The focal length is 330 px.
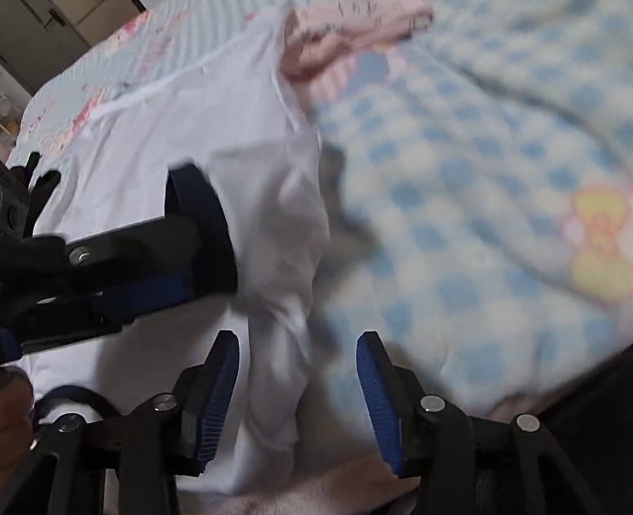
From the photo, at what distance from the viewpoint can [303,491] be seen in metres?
0.13

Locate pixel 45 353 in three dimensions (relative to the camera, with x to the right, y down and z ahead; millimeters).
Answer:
(-245, 89, 220)

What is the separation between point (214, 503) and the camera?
0.14 m

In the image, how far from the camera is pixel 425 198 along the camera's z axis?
0.463 ft

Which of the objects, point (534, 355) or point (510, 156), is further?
point (510, 156)

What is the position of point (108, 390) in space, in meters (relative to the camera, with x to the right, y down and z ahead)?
(-0.135, 0.089, 0.176)

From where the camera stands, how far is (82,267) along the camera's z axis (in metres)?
0.08

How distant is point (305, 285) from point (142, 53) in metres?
0.74

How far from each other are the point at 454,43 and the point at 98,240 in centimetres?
25.1

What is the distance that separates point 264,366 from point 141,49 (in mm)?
827

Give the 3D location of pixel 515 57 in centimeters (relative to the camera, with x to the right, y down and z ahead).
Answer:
(12.0, -11.6, 14.5)

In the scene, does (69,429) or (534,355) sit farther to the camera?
(534,355)

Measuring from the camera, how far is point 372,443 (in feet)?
0.40

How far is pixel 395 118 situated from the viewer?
17.0 cm

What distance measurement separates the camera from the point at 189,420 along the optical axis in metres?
0.07

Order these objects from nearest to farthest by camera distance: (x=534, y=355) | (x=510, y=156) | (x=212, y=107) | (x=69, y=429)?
(x=69, y=429), (x=534, y=355), (x=510, y=156), (x=212, y=107)

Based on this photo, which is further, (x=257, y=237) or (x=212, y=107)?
(x=212, y=107)

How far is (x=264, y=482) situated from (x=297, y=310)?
8.1cm

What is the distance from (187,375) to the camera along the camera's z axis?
0.298 ft

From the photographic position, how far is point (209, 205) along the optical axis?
4.89 inches

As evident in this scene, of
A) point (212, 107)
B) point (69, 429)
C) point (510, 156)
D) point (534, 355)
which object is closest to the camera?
point (69, 429)

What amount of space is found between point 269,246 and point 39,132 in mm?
1194

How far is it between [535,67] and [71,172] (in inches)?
20.15
